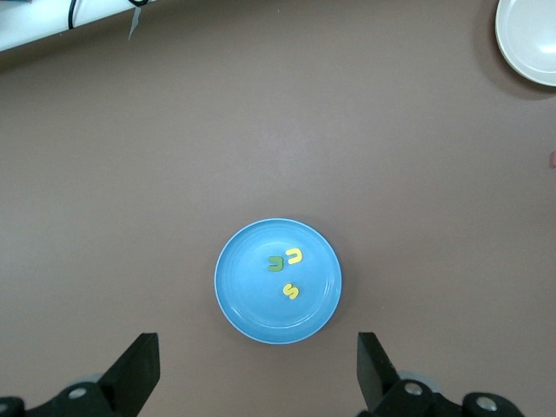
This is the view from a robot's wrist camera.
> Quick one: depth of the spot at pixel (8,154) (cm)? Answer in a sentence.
The camera is separated from the spot at pixel (8,154) by 56.4cm.
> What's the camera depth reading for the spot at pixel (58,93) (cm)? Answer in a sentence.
From the lens, the spot at pixel (58,93) is about 55.8cm away.
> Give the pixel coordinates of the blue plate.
(251,303)
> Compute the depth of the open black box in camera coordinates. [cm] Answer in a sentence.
I don't see an open black box.
